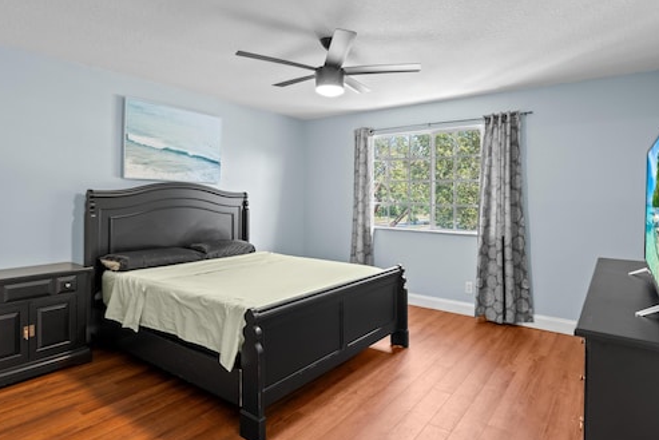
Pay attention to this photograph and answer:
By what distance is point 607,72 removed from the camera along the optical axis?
3257 mm

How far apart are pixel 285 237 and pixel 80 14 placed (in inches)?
138

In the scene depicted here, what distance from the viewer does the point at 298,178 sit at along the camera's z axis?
578 centimetres

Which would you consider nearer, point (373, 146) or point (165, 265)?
point (165, 265)

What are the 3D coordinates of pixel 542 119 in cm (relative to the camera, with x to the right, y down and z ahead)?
(217, -102, 376)

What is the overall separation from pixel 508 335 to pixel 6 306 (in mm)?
4027

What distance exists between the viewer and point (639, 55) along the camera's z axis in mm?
2831

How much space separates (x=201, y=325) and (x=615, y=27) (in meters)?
3.35

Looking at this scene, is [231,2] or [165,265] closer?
[231,2]

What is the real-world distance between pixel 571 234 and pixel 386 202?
2.20 m

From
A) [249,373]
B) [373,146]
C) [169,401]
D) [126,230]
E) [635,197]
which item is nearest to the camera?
[249,373]

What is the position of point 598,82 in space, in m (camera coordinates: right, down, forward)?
(2.54, -1.30, 3.43)

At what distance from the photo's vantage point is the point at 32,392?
2.92 metres

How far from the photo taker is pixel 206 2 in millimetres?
2361

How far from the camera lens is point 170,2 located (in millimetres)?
2387

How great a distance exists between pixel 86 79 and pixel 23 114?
0.58 meters

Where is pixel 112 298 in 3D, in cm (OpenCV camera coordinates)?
(-173, 63, 342)

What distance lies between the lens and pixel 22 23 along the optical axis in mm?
2803

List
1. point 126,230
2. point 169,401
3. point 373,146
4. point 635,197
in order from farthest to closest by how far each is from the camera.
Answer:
1. point 373,146
2. point 126,230
3. point 635,197
4. point 169,401

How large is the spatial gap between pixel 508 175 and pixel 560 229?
0.72 meters

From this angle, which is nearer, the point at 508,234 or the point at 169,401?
the point at 169,401

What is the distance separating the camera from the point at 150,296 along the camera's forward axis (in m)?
3.04

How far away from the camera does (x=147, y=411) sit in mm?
2620
